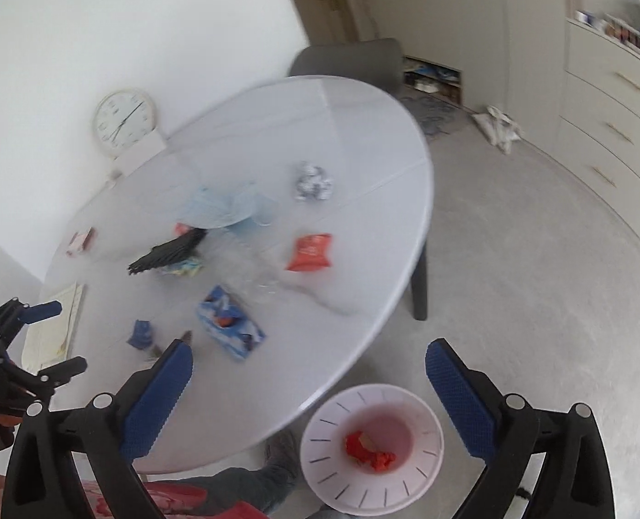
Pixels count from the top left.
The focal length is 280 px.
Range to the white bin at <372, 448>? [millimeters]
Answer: 541
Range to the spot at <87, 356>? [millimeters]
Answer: 391
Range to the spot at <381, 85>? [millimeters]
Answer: 743
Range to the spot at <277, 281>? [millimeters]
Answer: 374
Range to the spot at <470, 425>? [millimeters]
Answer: 68
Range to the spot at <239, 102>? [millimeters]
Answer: 852
